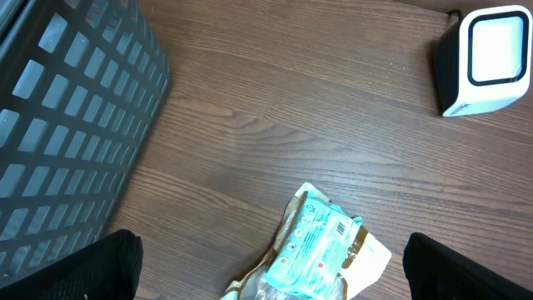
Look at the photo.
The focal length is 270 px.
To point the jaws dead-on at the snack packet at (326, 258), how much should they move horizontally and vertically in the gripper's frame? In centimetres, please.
right 7.3 centimetres and down 19.3 centimetres

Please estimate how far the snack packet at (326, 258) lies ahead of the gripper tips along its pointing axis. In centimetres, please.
16.9 centimetres

